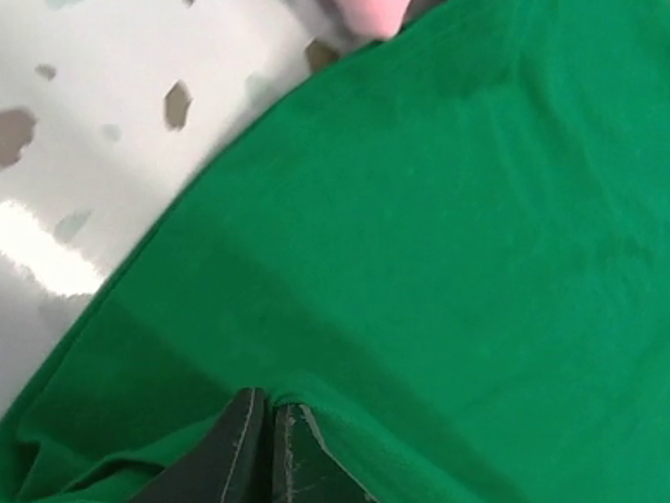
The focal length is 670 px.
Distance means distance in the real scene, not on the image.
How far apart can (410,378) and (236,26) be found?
14.8 cm

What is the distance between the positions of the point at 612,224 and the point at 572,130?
5.9 centimetres

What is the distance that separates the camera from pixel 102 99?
0.193m

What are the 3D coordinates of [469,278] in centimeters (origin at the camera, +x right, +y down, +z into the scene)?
(5.7, 1.2, 28.8)

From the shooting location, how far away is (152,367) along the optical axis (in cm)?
20.7

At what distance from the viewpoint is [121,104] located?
19.7 centimetres

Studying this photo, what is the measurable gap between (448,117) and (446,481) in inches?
6.11

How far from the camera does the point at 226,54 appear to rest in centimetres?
21.6

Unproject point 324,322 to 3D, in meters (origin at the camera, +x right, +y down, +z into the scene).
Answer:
(-0.004, 0.026, 0.245)

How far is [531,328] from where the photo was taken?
317 millimetres

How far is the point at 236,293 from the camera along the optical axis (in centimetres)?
22.3

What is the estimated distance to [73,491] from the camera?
183 millimetres

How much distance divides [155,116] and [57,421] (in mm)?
95

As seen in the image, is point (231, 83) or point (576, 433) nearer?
point (231, 83)

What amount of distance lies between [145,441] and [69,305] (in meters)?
0.050

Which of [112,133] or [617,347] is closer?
[112,133]

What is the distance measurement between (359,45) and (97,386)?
14.9 centimetres

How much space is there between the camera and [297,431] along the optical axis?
112mm

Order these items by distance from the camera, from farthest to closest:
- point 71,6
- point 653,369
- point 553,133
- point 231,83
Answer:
1. point 653,369
2. point 553,133
3. point 231,83
4. point 71,6

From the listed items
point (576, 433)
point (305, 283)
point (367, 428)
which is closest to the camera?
point (305, 283)

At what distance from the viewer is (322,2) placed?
0.237 meters

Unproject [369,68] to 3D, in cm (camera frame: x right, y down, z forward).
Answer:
(1.2, -6.3, 23.6)

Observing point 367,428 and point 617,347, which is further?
point 617,347
